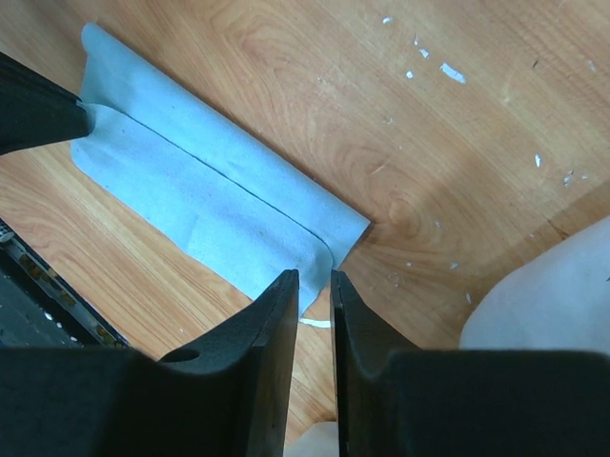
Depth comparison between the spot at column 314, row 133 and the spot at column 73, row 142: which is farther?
The spot at column 73, row 142 is further away.
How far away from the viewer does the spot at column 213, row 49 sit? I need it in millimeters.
153 mm from the camera.
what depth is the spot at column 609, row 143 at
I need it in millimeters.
114 mm from the camera.
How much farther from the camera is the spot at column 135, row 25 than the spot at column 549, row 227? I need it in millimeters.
It's 34 mm deeper.
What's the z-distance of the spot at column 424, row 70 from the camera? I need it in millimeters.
The depth is 128 mm.
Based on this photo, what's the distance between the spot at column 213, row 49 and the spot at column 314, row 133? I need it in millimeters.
The distance is about 49 mm.
